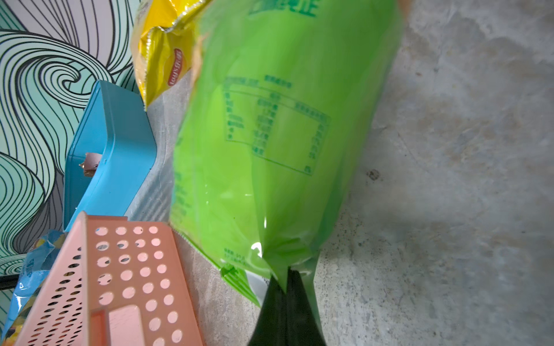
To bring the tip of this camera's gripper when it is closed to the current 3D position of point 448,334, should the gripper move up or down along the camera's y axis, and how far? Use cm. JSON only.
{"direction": "down", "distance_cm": 2.4}

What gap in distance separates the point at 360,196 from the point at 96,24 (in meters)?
0.48

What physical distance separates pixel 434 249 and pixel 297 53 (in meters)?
0.11

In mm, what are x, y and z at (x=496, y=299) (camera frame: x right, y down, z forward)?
(98, 55, 88)

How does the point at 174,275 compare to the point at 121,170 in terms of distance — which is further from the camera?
the point at 121,170

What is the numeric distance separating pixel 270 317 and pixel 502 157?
0.413 ft

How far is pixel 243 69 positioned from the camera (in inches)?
2.90

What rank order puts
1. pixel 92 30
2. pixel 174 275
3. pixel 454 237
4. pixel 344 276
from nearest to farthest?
1. pixel 454 237
2. pixel 344 276
3. pixel 174 275
4. pixel 92 30

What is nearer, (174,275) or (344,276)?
(344,276)

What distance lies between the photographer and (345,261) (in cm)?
12.4

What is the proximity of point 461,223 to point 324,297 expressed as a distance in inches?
3.41

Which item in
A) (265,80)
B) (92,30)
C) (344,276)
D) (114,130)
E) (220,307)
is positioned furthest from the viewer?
(92,30)

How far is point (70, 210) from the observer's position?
0.33m

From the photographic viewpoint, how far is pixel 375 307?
0.11 meters

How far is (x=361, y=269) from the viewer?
0.388ft

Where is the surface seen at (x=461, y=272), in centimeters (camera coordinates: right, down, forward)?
(8.8, 4.7, 9.6)

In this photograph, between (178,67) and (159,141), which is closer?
(178,67)

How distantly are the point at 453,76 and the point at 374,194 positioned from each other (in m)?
0.07

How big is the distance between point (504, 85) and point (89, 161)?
1.724ft

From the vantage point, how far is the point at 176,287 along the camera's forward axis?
19.2 centimetres

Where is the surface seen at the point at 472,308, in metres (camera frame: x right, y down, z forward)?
(0.090, 0.061, 0.092)

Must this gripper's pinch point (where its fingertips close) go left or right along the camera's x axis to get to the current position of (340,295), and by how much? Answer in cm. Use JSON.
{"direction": "right", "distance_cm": 3.6}

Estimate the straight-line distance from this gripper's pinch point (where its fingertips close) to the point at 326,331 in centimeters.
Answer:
6.0

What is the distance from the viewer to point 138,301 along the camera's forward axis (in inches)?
6.44

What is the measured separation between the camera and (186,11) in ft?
0.57

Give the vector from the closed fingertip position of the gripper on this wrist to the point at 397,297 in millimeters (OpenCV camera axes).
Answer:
(63, 14, 12)

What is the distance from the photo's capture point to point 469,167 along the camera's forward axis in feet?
0.33
